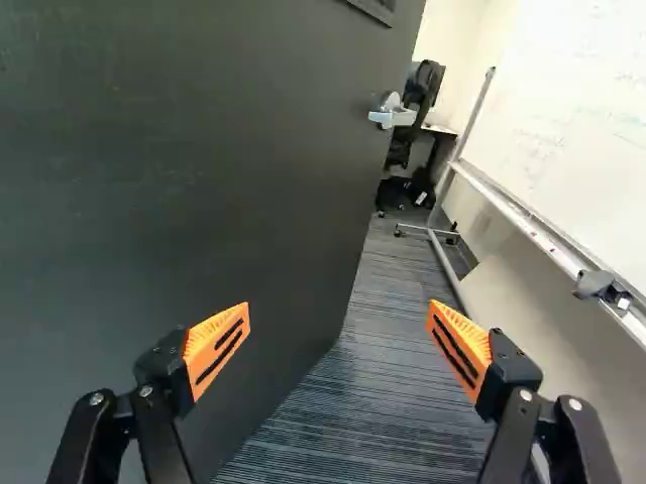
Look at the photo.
the handle near (x=393, y=114) depth value: 55.9 cm.
the handle near (x=393, y=114) distance from pixel (x=485, y=236): 138.6 cm.
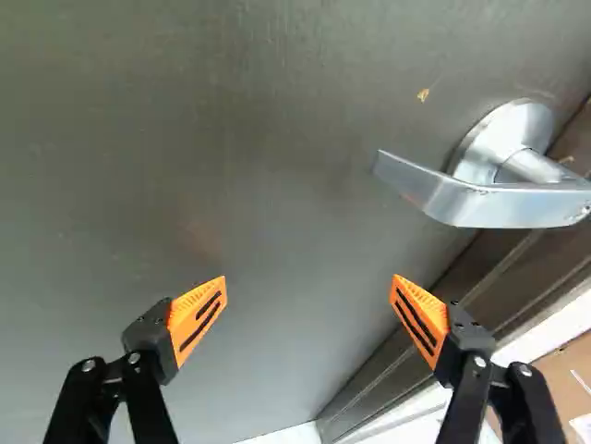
the silver lever handle near (x=508, y=203) depth value: 10.7 cm.
pixel (x=363, y=28) distance from the silver lever handle near (x=508, y=203): 10.9 cm.
